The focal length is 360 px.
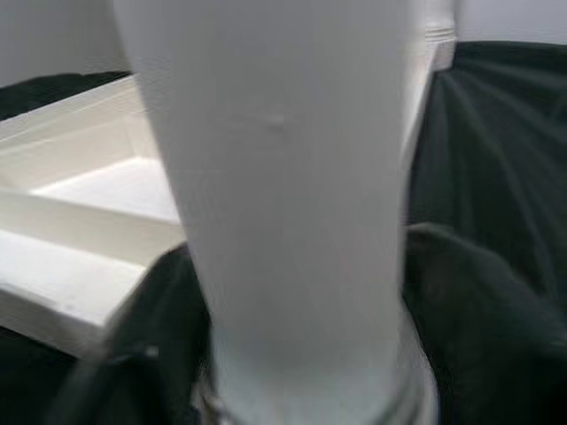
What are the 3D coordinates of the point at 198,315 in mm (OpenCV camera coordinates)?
(-15, 19, 64)

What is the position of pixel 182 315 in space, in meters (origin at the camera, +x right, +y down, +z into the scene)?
(-0.018, 0.019, 0.062)

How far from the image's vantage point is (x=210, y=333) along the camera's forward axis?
2.61 inches

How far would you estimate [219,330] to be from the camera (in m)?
0.064

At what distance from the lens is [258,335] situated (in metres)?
0.059

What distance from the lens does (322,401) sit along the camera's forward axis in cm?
6.2

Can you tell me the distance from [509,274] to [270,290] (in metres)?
0.044

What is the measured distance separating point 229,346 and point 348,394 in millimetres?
22

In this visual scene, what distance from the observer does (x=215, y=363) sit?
0.067m

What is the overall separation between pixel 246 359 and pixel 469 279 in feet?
0.138

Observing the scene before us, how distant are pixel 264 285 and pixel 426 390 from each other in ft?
0.125

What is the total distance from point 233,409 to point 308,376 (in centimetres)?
1.7

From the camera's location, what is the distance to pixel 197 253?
61 millimetres

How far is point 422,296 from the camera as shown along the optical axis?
0.226ft

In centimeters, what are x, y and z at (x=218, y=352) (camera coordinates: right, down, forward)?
(-1.2, 2.7, 6.6)

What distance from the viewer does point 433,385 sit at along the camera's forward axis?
0.066m

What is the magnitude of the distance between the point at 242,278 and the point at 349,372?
0.025 metres

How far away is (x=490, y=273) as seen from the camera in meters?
0.063
